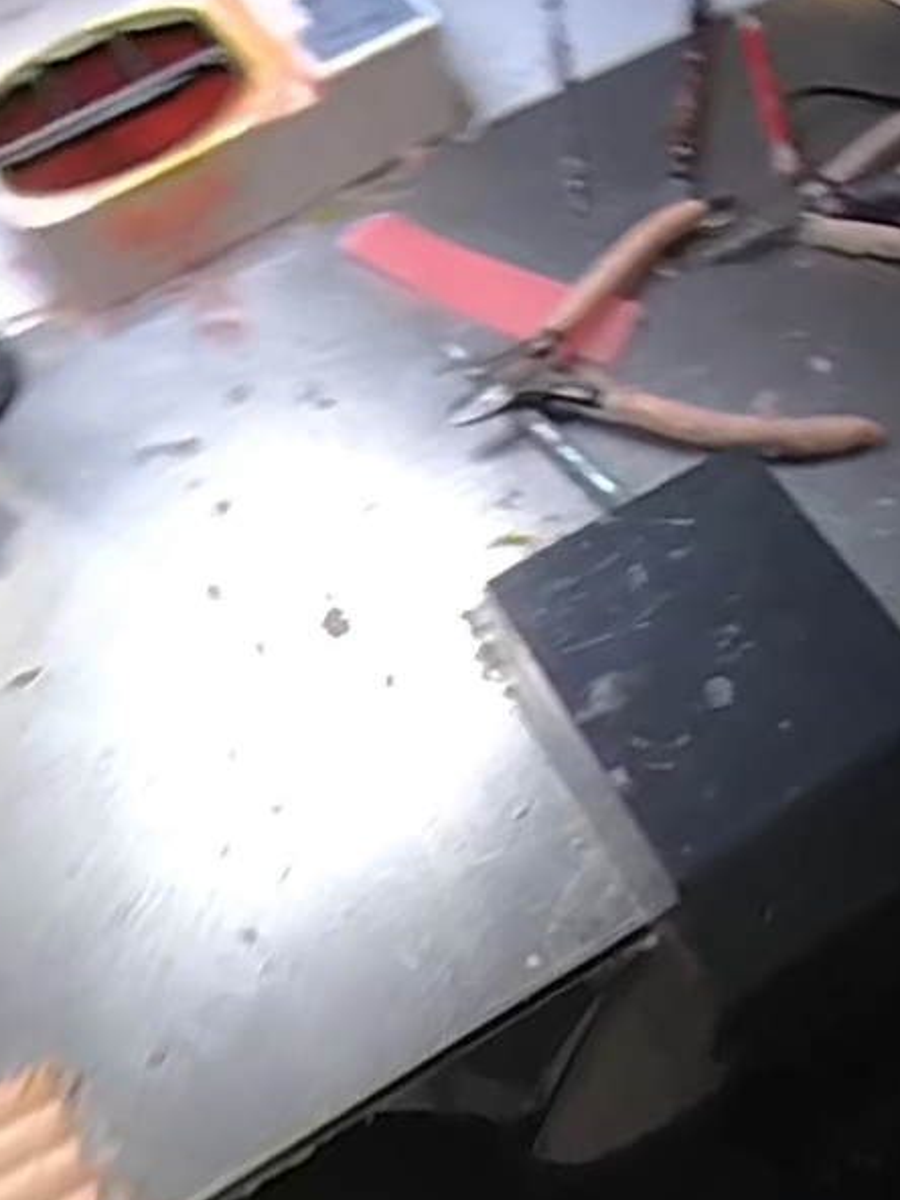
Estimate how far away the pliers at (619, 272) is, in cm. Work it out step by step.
Edge pixels: (470, 395), (884, 436)
Actual size across the line of sight ≈ 15.7 cm
Apparent size = √((884 - 470)² + (436 - 395)²) = 416 px
Focal length ≈ 1210 px
Depth = focal length · actual size / apparent size = 1210 · 15.7 / 416 = 45.7 cm
